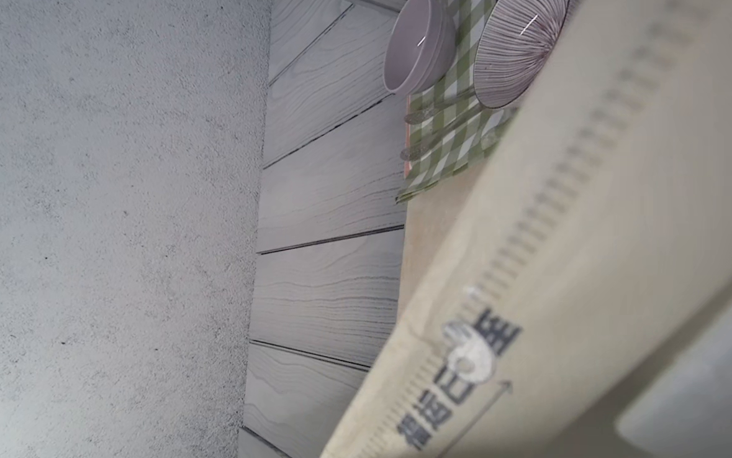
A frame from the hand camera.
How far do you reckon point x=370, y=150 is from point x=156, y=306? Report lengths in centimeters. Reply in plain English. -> It's about 40.2 cm.
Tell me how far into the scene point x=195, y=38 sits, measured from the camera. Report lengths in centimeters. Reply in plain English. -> Depth: 63.4 cm.
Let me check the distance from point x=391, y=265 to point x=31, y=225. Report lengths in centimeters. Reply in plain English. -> I'd say 52.1 cm.
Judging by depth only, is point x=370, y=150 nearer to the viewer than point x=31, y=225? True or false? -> false
